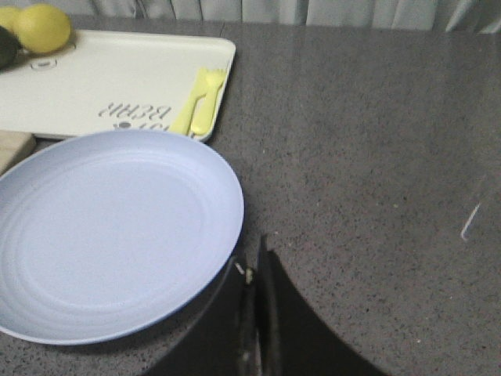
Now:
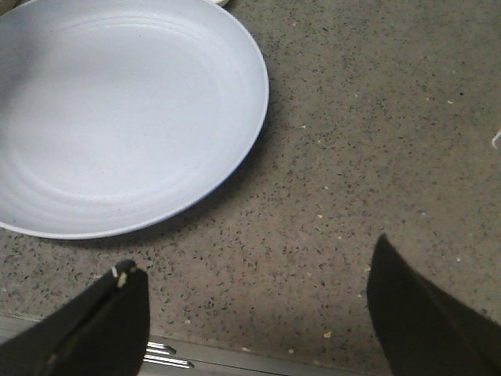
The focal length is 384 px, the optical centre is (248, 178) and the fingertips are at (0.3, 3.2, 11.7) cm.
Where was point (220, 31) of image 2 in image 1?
[202, 161]
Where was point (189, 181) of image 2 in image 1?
[179, 286]
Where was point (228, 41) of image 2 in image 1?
[210, 168]
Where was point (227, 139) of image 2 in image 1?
[211, 247]
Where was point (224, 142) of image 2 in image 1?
[208, 249]
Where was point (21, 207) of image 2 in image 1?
[31, 319]
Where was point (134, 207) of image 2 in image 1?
[131, 312]
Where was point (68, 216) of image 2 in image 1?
[73, 325]
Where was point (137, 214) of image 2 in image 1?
[134, 318]
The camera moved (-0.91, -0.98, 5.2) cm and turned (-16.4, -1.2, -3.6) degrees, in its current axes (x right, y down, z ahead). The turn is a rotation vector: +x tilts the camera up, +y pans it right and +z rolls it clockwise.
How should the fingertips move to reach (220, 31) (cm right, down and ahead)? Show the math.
Match in image 1: (202, 161)
Lens distortion: small, but the shift is too small to rely on once the turn is undone
Depth by eye ≈ 30.7 cm
Right of the camera = (x - centre x) · depth / focal length = (220 - 248) · 30.7 / 384 = -2.2 cm
Down from the camera = (y - centre y) · depth / focal length = (31 - 178) · 30.7 / 384 = -11.8 cm
From the fingertips = (right, down, depth) - fingertips = (-2.2, -11.8, 30.7) - (0.3, 3.2, 11.7) = (-2.5, -15.0, 19.0) cm
Between the fingers? no
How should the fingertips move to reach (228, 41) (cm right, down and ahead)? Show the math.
Match in image 1: (210, 168)
Lens distortion: small, but the shift is too small to rely on once the turn is undone
Depth by eye ≈ 30.3 cm
Right of the camera = (x - centre x) · depth / focal length = (228 - 248) · 30.3 / 384 = -1.6 cm
Down from the camera = (y - centre y) · depth / focal length = (41 - 178) · 30.3 / 384 = -10.8 cm
From the fingertips = (right, down, depth) - fingertips = (-1.6, -10.8, 30.3) - (0.3, 3.2, 11.7) = (-1.9, -14.0, 18.6) cm
Between the fingers? no
